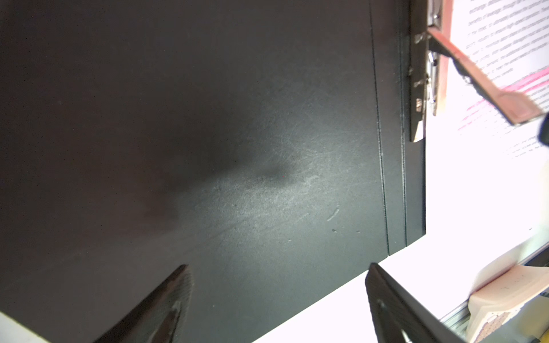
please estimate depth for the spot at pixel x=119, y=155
91 mm
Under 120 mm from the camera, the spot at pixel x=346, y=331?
no
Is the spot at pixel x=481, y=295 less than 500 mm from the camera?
yes
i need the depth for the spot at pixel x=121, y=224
102 mm
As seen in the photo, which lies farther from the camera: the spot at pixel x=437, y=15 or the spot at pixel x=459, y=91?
the spot at pixel x=459, y=91
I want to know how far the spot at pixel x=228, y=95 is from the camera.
98 mm
